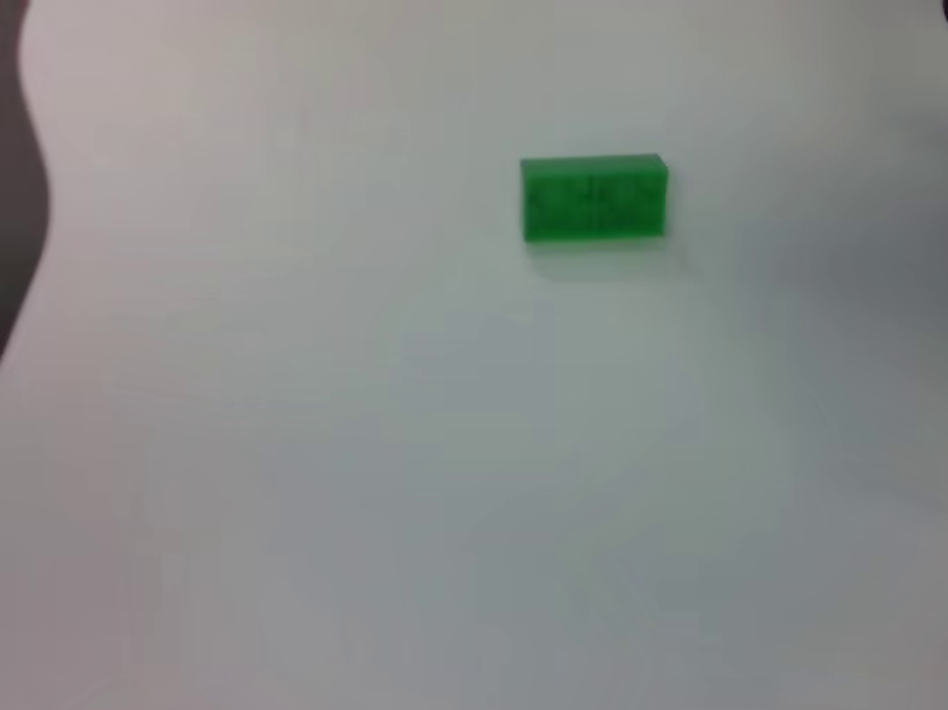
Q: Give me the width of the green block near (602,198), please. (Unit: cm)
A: 1.7 cm
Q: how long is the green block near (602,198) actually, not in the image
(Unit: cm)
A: 3.1 cm
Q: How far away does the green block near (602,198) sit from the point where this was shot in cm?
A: 22.7 cm
